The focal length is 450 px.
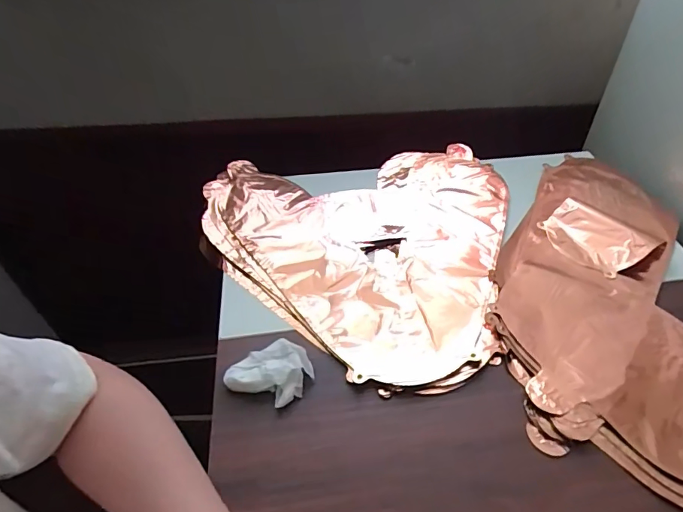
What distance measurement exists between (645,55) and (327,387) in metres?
0.83

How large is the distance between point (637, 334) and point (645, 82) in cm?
60.7

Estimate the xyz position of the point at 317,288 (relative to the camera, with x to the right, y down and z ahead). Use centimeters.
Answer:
(-2.6, 3.6, 49.8)

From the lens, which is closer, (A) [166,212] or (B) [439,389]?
(B) [439,389]

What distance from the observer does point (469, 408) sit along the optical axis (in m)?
0.40

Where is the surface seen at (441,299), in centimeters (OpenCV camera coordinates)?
(11.1, 4.8, 48.5)

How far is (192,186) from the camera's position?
0.97 metres

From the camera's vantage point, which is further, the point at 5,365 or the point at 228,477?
the point at 228,477

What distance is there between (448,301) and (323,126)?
527 millimetres

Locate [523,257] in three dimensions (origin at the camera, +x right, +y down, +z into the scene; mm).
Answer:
(224, 2, 535)

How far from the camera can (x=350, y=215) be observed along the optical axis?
0.58 metres

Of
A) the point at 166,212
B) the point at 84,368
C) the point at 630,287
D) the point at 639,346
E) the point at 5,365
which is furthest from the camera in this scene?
the point at 166,212

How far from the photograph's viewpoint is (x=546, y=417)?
38.5cm

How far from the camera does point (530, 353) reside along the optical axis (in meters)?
0.44

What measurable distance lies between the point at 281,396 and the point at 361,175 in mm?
381

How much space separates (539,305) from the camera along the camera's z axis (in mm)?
482

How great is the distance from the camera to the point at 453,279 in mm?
507

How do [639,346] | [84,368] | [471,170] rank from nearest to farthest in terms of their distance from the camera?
[84,368]
[639,346]
[471,170]

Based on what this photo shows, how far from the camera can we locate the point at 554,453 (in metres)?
0.37

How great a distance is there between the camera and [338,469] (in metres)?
0.37

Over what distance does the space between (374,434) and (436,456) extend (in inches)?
2.19

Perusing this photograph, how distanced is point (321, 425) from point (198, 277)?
837 millimetres
